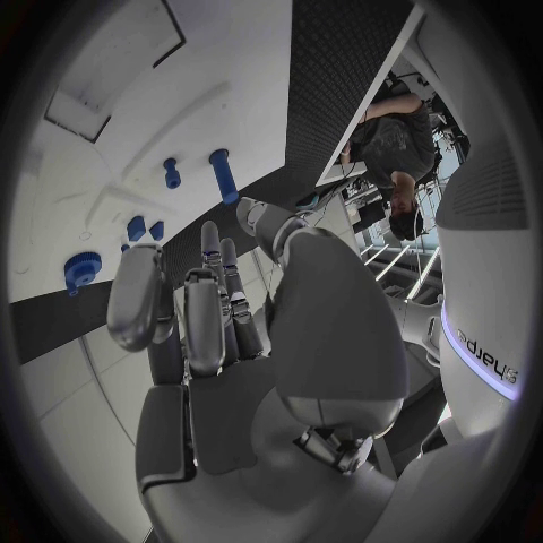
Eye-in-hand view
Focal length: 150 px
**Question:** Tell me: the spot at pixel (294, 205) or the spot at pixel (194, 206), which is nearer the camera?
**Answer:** The spot at pixel (194, 206).

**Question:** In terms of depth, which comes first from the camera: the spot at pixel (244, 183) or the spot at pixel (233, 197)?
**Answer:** The spot at pixel (233, 197).

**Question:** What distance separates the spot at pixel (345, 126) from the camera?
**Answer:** 19.3 cm.

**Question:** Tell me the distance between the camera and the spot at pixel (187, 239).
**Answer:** 31.0 cm.

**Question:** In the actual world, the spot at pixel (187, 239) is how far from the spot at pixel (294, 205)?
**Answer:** 41.8 cm.

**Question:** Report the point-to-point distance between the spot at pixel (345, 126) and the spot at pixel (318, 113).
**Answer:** 8.5 cm.

